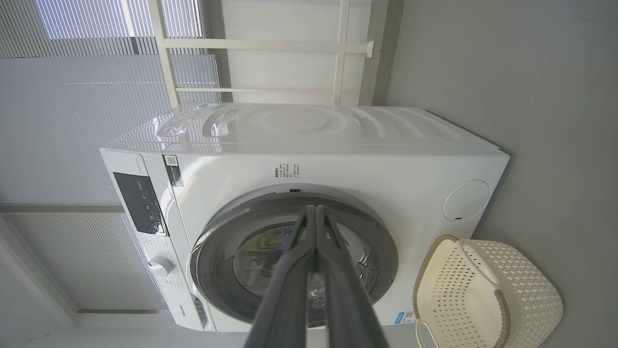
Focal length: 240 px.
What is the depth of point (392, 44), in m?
0.993
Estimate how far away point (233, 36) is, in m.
1.067
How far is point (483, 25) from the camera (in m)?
0.534
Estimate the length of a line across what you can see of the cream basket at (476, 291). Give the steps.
Real size ≈ 28.9 cm
Opposite edges: (413, 291), (557, 291)
Size in pixels = 557 - 413 = 144 px
